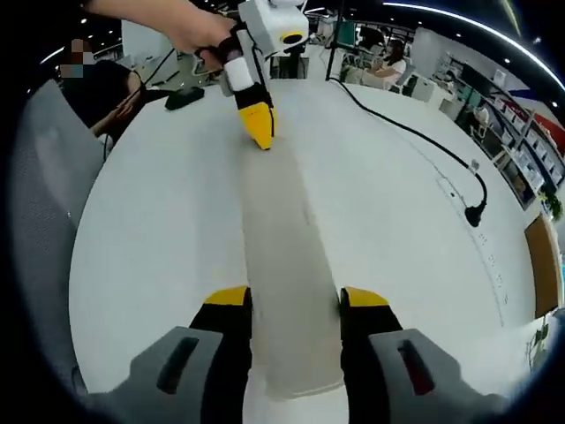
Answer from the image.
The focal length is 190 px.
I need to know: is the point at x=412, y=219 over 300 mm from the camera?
no
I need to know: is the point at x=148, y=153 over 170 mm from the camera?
yes
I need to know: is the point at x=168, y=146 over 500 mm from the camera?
no
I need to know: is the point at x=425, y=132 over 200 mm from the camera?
yes
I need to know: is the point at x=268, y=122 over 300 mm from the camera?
no
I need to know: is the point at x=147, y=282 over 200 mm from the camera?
no
